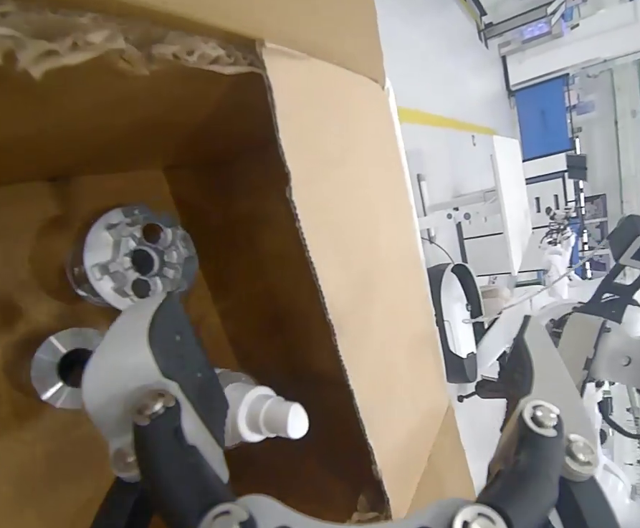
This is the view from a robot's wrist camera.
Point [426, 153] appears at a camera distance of 259 centimeters.
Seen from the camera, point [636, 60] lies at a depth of 419 centimeters.
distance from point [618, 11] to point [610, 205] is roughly 267 centimeters
